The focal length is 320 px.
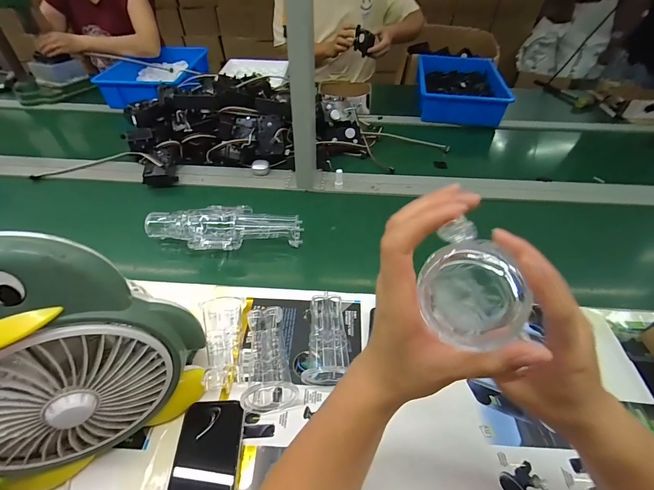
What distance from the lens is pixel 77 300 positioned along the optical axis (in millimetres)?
289

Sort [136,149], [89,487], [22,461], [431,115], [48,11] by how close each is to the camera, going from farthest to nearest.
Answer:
[48,11]
[431,115]
[136,149]
[89,487]
[22,461]

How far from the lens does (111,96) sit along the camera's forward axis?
1.033 metres

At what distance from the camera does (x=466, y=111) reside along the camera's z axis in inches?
42.19

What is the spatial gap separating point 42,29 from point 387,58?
4.324 feet

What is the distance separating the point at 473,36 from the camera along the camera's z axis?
1544mm

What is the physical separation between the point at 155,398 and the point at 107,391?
0.066 meters

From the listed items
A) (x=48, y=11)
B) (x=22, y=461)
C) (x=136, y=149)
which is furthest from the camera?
(x=48, y=11)

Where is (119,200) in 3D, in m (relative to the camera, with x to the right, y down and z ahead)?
(-0.515, -0.110, 0.806)

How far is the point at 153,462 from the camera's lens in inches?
15.38

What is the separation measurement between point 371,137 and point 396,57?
781mm

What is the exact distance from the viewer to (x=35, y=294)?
0.872 ft

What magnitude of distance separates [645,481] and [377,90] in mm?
1679

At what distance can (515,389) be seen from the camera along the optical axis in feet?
0.797

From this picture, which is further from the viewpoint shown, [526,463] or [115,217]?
[115,217]

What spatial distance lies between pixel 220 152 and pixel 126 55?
2.459 ft

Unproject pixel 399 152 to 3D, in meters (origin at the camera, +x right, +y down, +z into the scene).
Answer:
(0.257, -0.331, 1.153)

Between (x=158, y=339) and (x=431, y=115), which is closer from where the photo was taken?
(x=158, y=339)

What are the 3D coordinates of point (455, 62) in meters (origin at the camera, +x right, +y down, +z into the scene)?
(0.531, -0.756, 1.341)

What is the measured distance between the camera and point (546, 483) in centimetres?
38.3

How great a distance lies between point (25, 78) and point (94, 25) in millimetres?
365

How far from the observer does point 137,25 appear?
1.210 m
